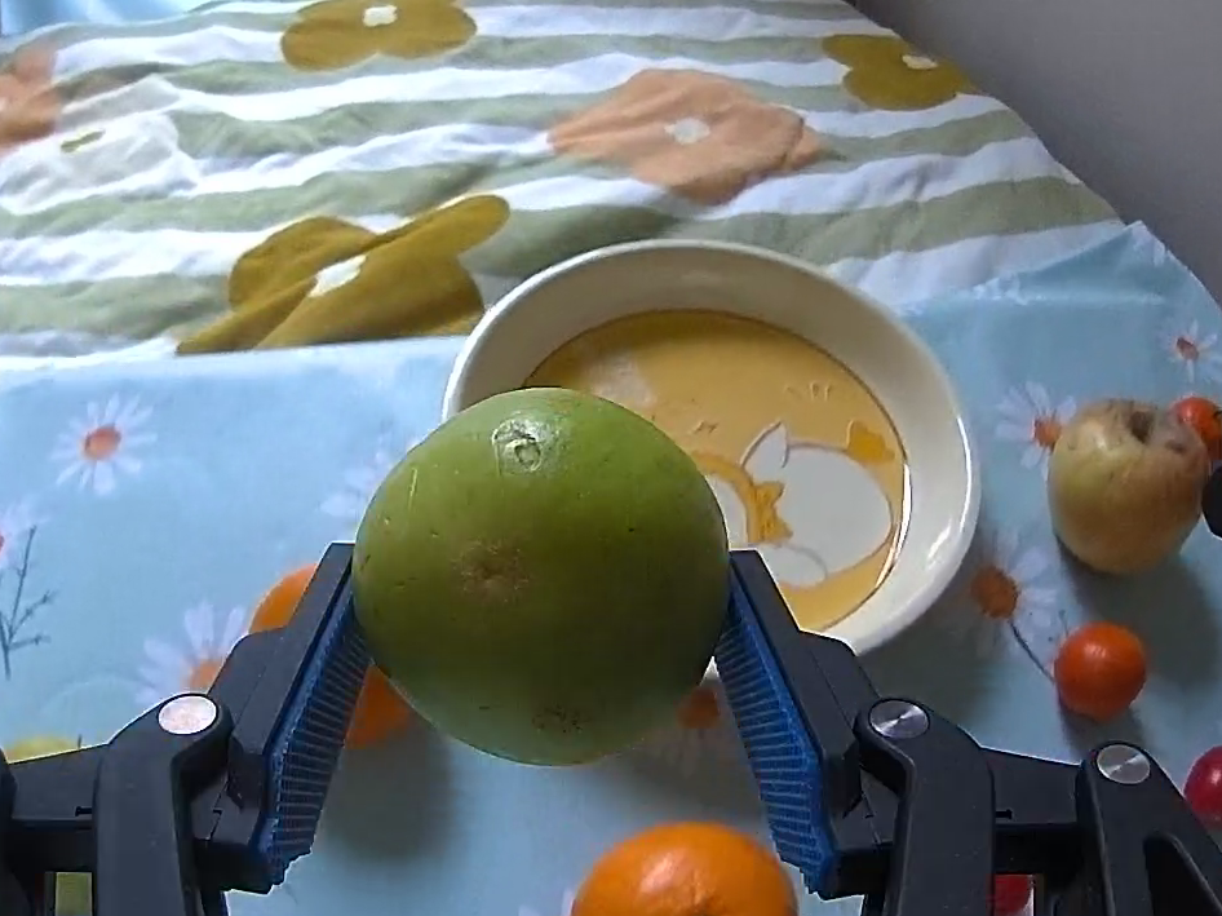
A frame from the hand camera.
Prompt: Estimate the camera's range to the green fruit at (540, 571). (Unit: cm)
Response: About 9.3 centimetres.

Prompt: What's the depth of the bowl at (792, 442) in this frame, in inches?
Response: Around 12.0 inches.

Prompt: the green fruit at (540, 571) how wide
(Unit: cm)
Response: 5.0 centimetres

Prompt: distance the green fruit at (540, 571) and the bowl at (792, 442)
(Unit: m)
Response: Around 0.233 metres.

